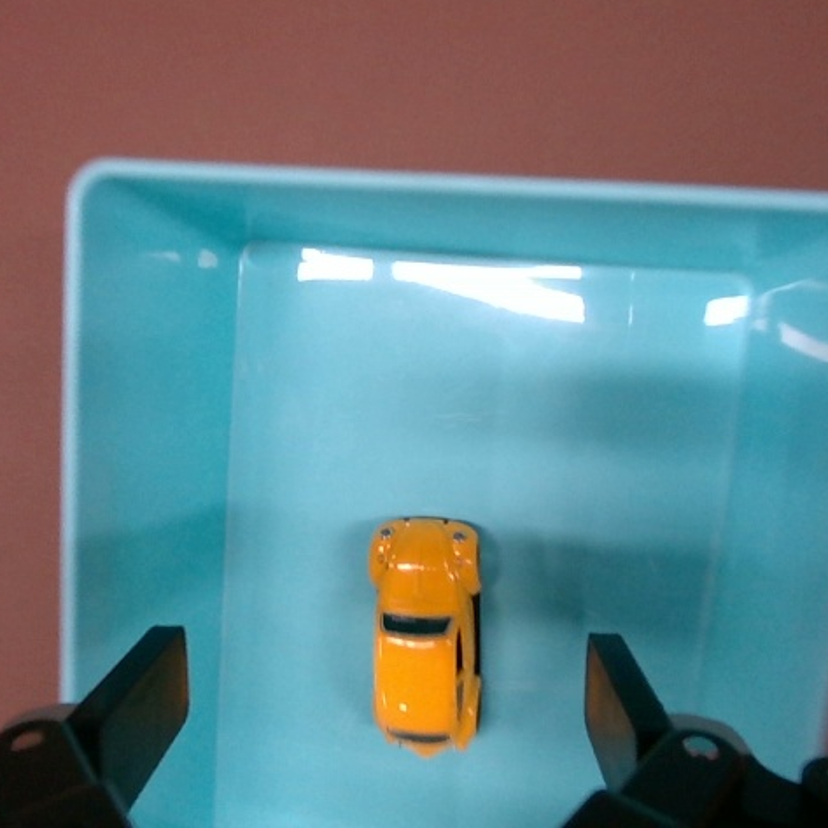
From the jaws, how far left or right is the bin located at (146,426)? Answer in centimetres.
10.0 centimetres to the left
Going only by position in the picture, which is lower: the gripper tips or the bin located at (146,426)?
the gripper tips
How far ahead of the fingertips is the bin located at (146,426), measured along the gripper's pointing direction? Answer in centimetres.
10.1 centimetres
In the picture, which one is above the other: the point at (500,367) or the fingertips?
the point at (500,367)
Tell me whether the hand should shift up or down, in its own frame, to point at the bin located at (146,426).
up
